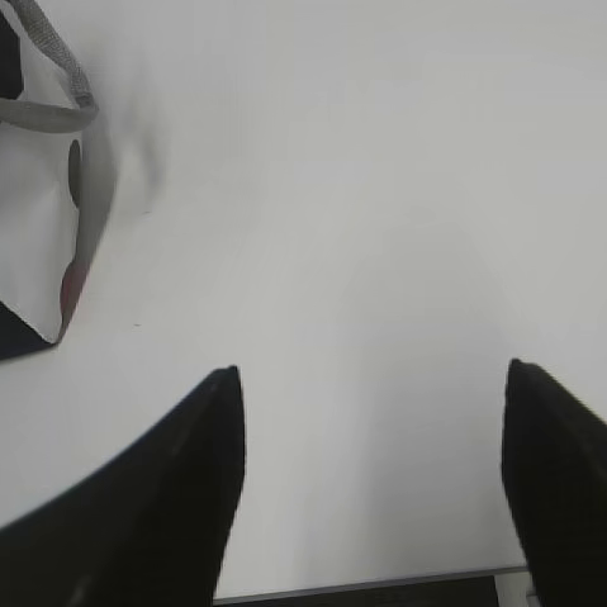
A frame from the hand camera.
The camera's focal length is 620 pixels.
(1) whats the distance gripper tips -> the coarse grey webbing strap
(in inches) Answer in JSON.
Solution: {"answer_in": 12.7}
